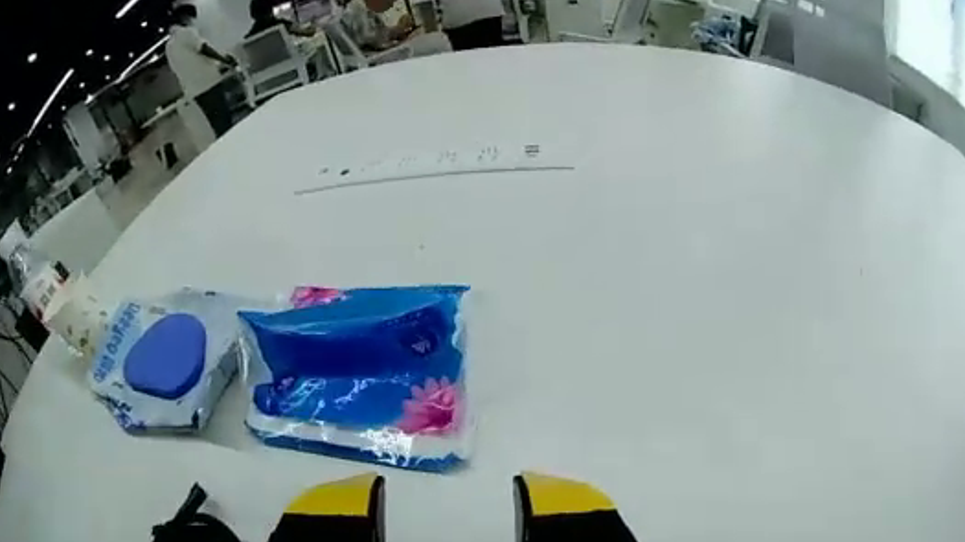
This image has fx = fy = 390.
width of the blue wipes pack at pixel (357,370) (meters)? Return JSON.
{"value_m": 0.083}
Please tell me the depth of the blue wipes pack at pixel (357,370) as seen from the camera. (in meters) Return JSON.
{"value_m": 0.195}
